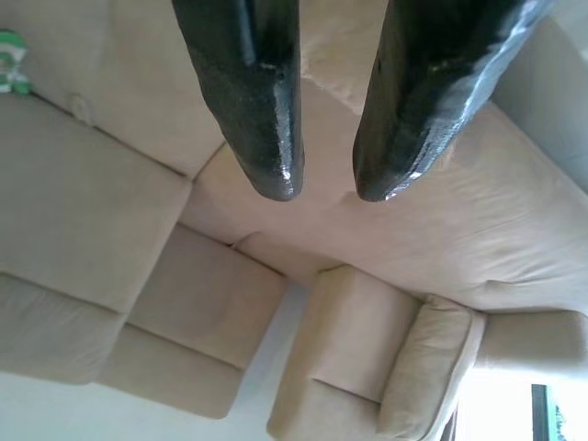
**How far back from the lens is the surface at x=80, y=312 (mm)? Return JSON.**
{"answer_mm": 857}

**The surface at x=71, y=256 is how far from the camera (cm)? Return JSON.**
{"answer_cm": 92.0}

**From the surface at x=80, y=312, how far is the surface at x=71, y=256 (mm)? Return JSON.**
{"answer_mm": 150}

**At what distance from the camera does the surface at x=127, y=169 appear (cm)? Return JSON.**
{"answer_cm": 96.9}

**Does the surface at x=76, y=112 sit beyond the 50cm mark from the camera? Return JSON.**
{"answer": true}

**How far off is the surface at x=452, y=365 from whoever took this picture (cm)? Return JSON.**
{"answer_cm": 95.5}

